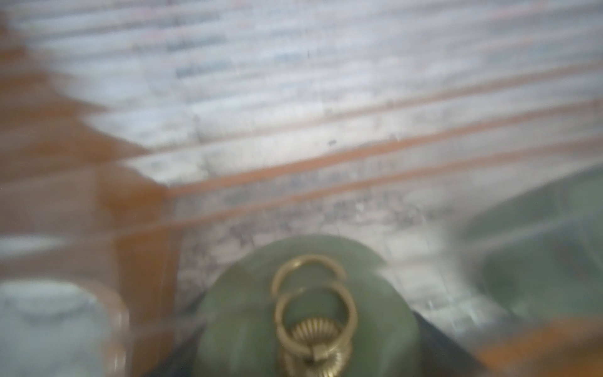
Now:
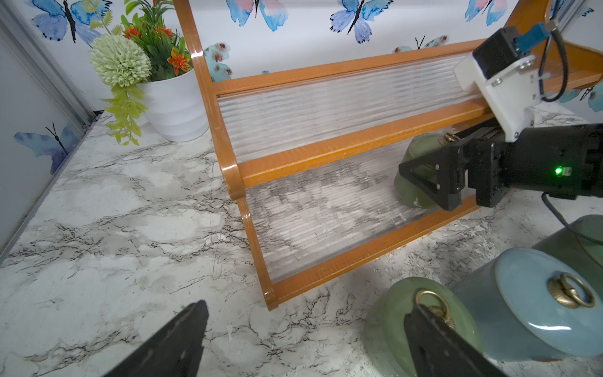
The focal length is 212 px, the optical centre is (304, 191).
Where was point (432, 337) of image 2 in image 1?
on the gripper
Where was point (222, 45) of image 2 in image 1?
out of view
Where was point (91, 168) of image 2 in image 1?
out of view
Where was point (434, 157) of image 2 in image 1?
moved
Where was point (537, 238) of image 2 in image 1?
out of view
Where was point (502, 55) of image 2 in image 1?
moved
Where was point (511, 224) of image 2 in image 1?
out of view
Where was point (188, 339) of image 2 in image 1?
on the gripper
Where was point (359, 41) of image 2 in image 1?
out of view
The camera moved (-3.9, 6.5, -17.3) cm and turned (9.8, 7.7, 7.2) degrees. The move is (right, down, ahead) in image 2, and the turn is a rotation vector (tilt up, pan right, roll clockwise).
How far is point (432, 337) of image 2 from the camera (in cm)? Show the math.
Match in image 1: it moves with the camera, so can't triangulate
Depth by eye ≈ 7.7 cm
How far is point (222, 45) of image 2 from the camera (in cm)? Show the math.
Match in image 1: out of view, so can't triangulate
Depth by eye ≈ 45.2 cm
